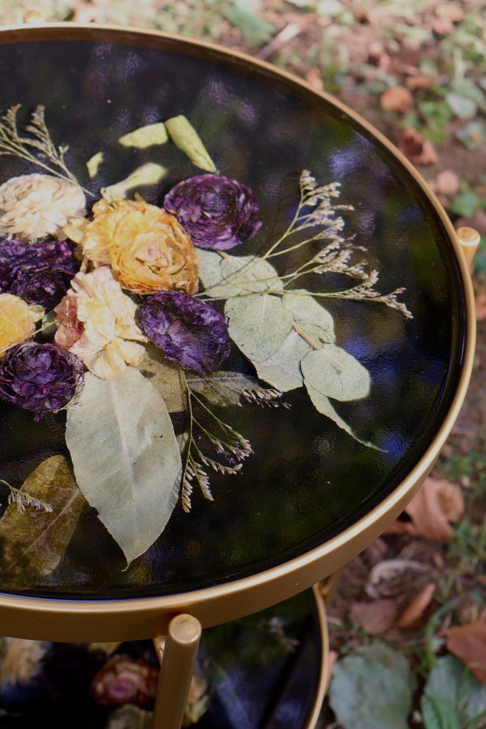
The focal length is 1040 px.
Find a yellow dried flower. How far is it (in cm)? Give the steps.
Pixel: (141, 248)
Edges: (93, 220), (196, 280)
Span in the image = sqrt((196 - 93)**2 + (280 - 220)**2) = 119 px
Actual span ~ 6.2 cm
Distance from the camera = focal length * actual span / span in the image = 1040 * 6.2 / 119 = 54.2 cm
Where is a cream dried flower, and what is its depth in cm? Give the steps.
Pixel: (99, 324)
Edges: (80, 273), (118, 375)
Span in the image = sqrt((118 - 80)**2 + (375 - 273)**2) = 109 px
Actual span ~ 5.4 cm
Distance from the camera = focal length * actual span / span in the image = 1040 * 5.4 / 109 = 51.5 cm
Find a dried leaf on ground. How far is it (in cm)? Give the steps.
Pixel: (431, 512)
Edges: (386, 533), (460, 488)
Span in the image = sqrt((460 - 386)**2 + (533 - 488)**2) = 87 px
Actual span ~ 6.7 cm
Distance from the camera = focal length * actual span / span in the image = 1040 * 6.7 / 87 = 80.1 cm
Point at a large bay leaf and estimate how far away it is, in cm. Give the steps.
Pixel: (125, 457)
Edges: (110, 380), (143, 552)
Span in the image = sqrt((143 - 110)**2 + (552 - 380)**2) = 175 px
Actual span ~ 8.1 cm
Distance from the camera = focal length * actual span / span in the image = 1040 * 8.1 / 175 = 48.1 cm
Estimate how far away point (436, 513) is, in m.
0.809
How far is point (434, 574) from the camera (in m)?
0.790
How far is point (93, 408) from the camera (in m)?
0.492
